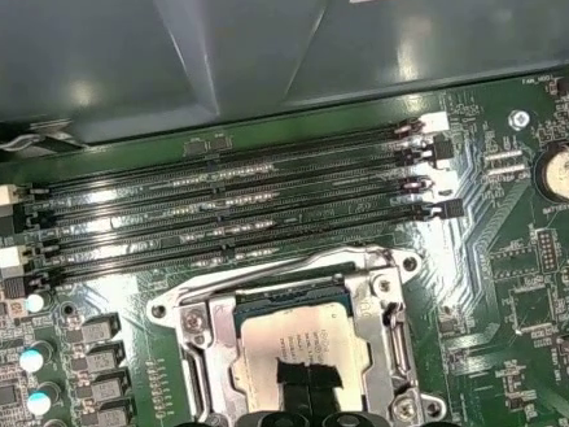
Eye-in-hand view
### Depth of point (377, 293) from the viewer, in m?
The depth is 0.191 meters.

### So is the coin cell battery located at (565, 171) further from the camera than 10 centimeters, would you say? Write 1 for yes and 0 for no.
1

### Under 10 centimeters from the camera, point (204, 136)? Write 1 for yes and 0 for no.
0

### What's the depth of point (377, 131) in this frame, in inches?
Estimated at 7.6 inches.

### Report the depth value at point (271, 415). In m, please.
The camera is 0.121 meters from point (271, 415).

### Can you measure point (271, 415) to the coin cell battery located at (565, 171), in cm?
About 14.7 centimeters apart.

